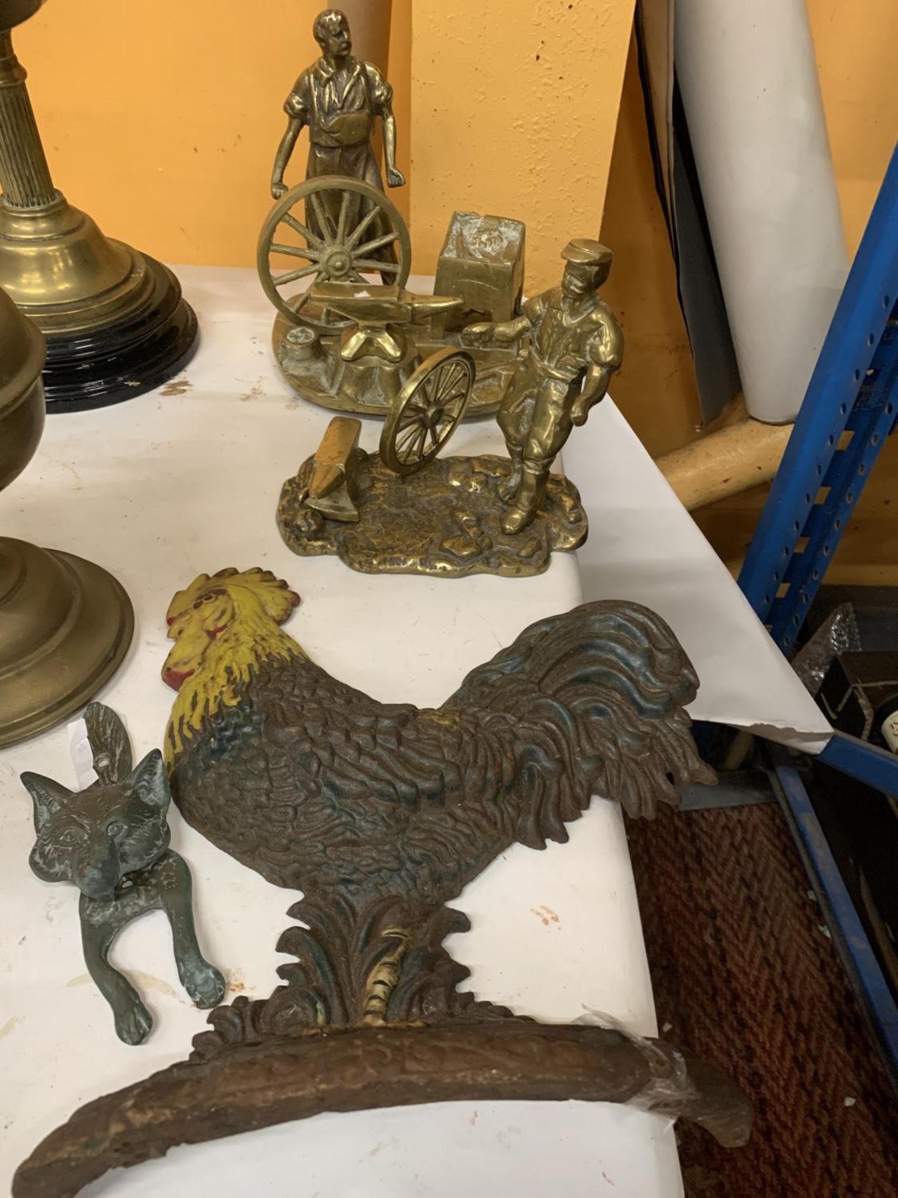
<question>The brass figure of man at pixel (554, 373) — real length, in centimeters? Roughly is fine. Don't use digits.</question>
<answer>Sixteen centimetres.</answer>
<question>Work out how long the brass statue base at pixel (431, 521) is. Answer in centimeters. Roughly is fine. Don't use digits.</question>
<answer>Eighteen centimetres.</answer>
<question>What's the as-the-crow-flies distance from the brass figure of man at pixel (554, 373) to the brass statue base at pixel (431, 521), in centimeters? Roughly is fine. Don't use digits.</question>
<answer>Eleven centimetres.</answer>
<question>Let me know the depth of the brass figure of man at pixel (554, 373). Answer in centimeters. Roughly is fine. Don't use digits.</question>
<answer>Sixty-five centimetres.</answer>
<question>Checking: how far is the brass statue base at pixel (431, 521) from my camera right now, in centimeters? Roughly is fine. Don't use digits.</question>
<answer>Seventy centimetres.</answer>
